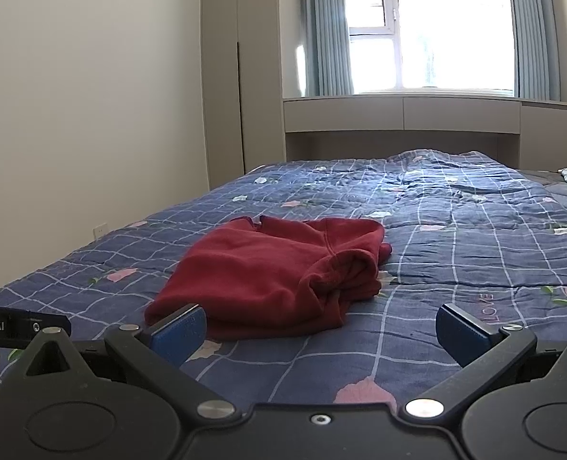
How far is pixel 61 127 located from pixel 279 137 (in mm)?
1231

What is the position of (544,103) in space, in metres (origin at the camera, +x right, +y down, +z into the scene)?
(1.429, -0.705, 1.483)

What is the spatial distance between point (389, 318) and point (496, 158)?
1912 millimetres

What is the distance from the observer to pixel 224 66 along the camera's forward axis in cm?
202.2

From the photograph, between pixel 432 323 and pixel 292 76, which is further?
pixel 292 76

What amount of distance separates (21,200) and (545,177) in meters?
2.021

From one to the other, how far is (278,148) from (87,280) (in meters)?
1.709

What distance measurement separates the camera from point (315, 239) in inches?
18.08

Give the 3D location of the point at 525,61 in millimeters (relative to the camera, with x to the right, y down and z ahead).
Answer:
(1582, -1129, 1760)

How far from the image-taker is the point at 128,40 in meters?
1.474

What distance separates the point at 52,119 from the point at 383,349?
146.9 centimetres

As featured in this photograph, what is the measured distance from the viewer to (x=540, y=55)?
1.704 meters

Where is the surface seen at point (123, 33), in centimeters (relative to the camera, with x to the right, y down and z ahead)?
(-81.6, -94.9, 142.6)

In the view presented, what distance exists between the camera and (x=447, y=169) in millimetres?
1094

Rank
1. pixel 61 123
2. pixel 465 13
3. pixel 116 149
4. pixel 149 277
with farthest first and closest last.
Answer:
pixel 465 13, pixel 116 149, pixel 61 123, pixel 149 277

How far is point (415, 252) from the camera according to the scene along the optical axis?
1.523 feet

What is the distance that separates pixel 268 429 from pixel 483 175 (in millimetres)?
1112

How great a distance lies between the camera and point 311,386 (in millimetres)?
242

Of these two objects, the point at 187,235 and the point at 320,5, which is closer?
the point at 187,235

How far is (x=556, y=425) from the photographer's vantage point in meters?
0.040

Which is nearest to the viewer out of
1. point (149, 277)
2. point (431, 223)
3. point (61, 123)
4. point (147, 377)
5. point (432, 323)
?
point (147, 377)

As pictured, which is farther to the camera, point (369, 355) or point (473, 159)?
point (473, 159)

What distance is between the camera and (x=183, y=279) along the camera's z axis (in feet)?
1.212
